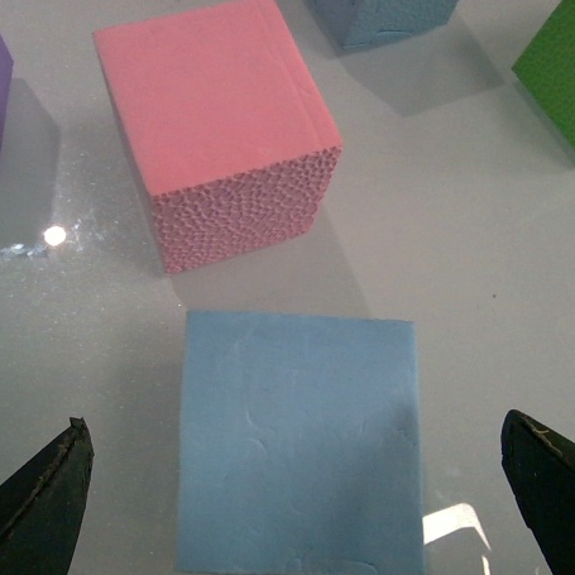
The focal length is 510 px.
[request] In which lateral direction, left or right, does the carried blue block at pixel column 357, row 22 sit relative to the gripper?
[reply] right
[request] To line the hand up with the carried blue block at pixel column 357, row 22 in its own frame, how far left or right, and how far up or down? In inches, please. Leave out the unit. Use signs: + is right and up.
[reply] 1.7, 2.7
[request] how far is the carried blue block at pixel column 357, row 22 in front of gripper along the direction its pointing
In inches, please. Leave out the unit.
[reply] 7.0
